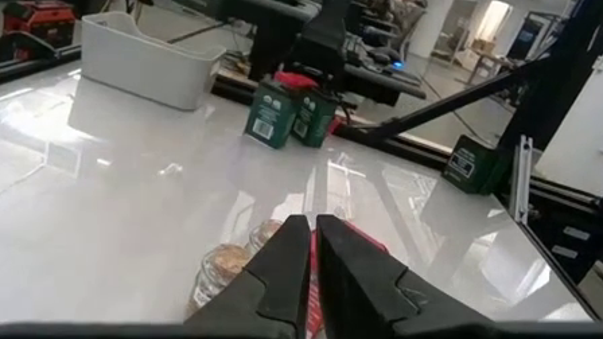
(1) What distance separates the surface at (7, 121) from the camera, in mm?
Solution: I'd say 414 millimetres.
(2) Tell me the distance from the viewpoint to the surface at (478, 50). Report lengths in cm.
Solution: About 396.4 centimetres.
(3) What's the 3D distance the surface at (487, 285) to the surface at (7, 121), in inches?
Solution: Straight line: 20.6 inches.
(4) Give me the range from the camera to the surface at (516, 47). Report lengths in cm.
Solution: About 397.2 centimetres from the camera.
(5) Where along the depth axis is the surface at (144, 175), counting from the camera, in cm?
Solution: About 42.1 centimetres from the camera.
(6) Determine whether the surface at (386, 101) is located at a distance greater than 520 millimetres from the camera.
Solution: Yes
